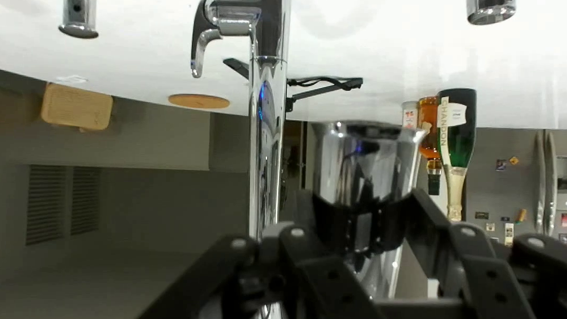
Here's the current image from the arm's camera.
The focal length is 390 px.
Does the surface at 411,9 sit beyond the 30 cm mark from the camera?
yes

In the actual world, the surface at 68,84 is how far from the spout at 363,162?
roughly 116 cm

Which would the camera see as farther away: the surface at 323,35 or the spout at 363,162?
the surface at 323,35

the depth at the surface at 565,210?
roughly 298 cm

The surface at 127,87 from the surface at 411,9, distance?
roughly 84 cm

